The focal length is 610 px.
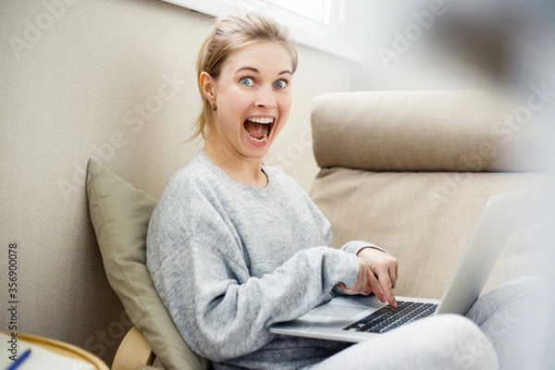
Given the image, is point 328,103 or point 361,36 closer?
point 328,103

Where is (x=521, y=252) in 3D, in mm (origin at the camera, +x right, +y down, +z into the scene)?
(600, 165, 1503)

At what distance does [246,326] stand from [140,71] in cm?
63

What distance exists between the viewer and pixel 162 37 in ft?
4.63

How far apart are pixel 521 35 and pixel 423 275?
1.17m

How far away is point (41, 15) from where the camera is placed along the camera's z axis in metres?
1.08

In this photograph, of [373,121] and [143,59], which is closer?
[143,59]

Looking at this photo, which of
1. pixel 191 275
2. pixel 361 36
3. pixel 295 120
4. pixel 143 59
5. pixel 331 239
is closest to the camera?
pixel 191 275

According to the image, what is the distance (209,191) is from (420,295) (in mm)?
690

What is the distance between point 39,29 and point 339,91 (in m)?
1.46

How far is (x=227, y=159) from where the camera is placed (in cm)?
131

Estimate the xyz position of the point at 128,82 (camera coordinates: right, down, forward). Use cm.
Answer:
(-32, -22, 131)

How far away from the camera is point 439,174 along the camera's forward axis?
1693mm

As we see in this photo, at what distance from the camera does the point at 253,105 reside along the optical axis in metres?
1.29

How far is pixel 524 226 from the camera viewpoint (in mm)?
1519

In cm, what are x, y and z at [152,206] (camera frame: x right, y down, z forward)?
(-26, 5, 128)

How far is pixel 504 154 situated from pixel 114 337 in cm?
107

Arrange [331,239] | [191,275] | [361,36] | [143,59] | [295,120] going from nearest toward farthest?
1. [191,275]
2. [143,59]
3. [331,239]
4. [295,120]
5. [361,36]

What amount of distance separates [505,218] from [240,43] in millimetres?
630

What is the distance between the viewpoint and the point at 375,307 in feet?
4.12

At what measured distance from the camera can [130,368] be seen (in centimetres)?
109

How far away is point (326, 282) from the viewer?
1.07 metres

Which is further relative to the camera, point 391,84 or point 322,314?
point 391,84
